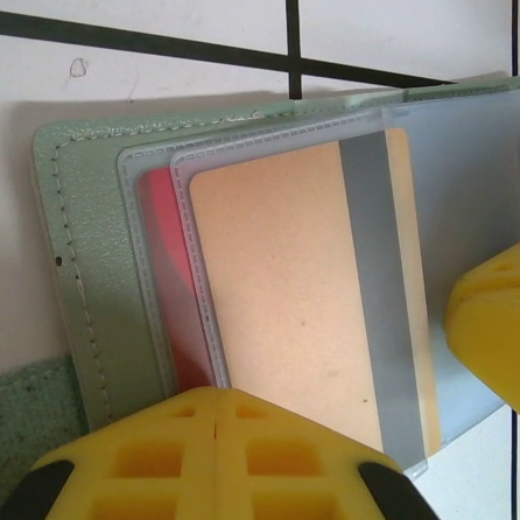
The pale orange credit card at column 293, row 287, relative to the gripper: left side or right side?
right

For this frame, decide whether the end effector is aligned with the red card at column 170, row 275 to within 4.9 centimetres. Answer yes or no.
Yes

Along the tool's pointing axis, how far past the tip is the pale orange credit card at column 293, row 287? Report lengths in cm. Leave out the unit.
1.6

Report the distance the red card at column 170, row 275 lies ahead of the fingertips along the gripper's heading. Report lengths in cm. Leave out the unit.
0.6

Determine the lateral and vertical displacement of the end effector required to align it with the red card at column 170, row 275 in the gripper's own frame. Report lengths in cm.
left 0.9 and up 2.8

